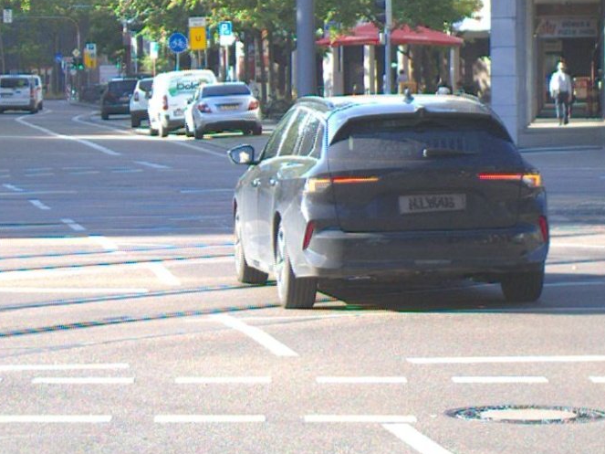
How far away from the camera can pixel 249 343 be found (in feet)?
60.2

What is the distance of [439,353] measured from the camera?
17.8 meters

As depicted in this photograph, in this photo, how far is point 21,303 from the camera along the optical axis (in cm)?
2180

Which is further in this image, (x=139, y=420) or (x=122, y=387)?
(x=122, y=387)

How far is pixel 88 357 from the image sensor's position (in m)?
17.7

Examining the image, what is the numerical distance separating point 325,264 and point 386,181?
89 cm

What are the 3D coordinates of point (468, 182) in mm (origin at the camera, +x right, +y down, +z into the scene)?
(1060, -287, 20046)

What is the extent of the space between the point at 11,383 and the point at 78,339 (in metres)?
3.08

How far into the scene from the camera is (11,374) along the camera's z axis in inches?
656

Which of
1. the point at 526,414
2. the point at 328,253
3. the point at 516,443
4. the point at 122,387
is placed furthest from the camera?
the point at 328,253

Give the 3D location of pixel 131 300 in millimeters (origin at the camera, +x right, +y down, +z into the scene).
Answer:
(-1221, 528, 22396)

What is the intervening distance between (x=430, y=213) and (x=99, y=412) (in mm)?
5512

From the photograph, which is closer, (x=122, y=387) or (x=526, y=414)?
(x=526, y=414)

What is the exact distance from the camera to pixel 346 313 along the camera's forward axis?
20.6m

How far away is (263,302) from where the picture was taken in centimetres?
2170

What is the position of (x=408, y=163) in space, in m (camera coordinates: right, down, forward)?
(0.68, -0.41, 20.13)

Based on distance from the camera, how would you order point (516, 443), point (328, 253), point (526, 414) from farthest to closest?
point (328, 253)
point (526, 414)
point (516, 443)

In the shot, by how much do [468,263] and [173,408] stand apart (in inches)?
212

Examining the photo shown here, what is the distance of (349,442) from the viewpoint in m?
13.5

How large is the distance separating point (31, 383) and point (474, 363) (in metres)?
2.54

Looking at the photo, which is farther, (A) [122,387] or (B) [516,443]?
(A) [122,387]

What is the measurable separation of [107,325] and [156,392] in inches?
179

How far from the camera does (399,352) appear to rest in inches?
702
